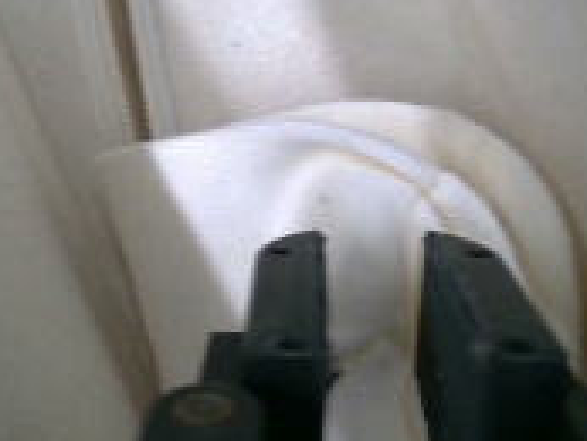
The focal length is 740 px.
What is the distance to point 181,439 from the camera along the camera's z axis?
6.5 cm

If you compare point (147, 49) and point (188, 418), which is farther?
point (147, 49)

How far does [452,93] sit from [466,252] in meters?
0.076

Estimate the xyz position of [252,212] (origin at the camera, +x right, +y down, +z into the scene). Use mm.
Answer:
(-7, -1, 135)

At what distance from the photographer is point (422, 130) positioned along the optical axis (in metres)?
0.139

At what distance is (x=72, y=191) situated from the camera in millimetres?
168

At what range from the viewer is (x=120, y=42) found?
16.9 cm

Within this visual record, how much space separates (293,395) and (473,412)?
19mm

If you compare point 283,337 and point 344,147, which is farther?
point 344,147

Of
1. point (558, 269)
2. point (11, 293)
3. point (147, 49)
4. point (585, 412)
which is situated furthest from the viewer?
point (147, 49)

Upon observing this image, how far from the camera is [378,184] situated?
0.126 m

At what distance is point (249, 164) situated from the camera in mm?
136

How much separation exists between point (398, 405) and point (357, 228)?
30 mm

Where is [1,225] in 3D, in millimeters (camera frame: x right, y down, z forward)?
(-47, 1, 119)

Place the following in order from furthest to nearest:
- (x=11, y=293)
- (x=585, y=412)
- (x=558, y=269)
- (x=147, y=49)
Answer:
(x=147, y=49), (x=558, y=269), (x=11, y=293), (x=585, y=412)

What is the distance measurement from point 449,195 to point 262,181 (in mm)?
33

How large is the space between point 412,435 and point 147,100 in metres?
0.095

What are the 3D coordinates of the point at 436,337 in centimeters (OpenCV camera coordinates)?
(1.8, 1.5, 9.3)

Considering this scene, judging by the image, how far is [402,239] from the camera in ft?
0.407

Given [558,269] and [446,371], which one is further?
[558,269]

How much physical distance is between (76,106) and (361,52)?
66 mm

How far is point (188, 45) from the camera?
16.7 cm

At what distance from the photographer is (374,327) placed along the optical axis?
125 mm
